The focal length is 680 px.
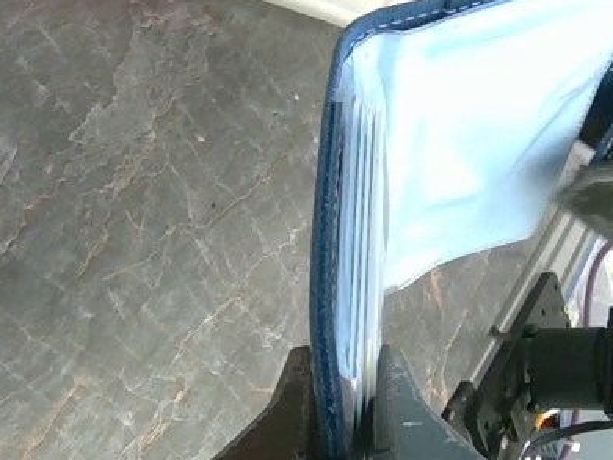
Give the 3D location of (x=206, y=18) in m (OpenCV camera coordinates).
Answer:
(-0.043, -0.093, 0.310)

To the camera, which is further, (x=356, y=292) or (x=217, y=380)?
(x=217, y=380)

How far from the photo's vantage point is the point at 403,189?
161 millimetres

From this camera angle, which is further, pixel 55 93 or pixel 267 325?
pixel 267 325

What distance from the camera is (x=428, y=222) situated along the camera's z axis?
0.175 meters

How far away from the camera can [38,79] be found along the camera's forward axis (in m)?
0.244

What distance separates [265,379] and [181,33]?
15.4 centimetres

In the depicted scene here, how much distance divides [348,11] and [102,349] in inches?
7.74

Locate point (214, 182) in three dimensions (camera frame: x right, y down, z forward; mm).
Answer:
(-39, -20, 300)

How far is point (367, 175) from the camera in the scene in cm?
11.9

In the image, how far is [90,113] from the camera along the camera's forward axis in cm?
25.8

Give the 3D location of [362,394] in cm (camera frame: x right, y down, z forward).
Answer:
(0.9, 2.7, 10.8)

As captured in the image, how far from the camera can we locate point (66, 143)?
0.817 feet

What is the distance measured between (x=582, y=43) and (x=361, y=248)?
0.258 ft

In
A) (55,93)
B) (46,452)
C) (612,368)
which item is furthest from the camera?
(612,368)

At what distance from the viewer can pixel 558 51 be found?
0.150 meters

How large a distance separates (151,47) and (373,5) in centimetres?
12.2

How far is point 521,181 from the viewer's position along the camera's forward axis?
0.584 feet

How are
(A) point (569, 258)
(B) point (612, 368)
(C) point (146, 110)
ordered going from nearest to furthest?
1. (C) point (146, 110)
2. (B) point (612, 368)
3. (A) point (569, 258)

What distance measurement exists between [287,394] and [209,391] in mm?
181

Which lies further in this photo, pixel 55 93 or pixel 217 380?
pixel 217 380

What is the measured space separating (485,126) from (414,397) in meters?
0.076

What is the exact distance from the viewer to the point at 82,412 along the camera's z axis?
0.239 meters
